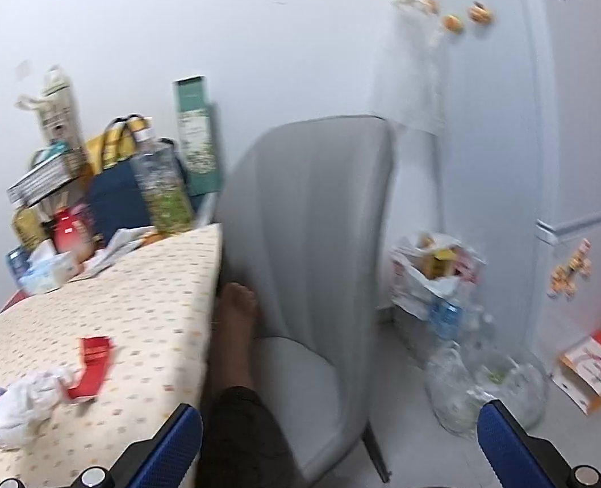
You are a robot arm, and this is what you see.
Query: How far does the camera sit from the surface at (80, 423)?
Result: 253 millimeters.
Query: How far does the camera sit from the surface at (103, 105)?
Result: 938 millimeters.
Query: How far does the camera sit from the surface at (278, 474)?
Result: 393 millimeters.
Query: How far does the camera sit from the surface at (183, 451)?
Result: 87 millimeters.
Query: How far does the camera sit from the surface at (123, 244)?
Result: 727 millimeters.
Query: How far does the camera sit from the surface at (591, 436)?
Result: 650 millimeters.
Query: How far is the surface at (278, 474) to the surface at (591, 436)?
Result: 972 millimeters.
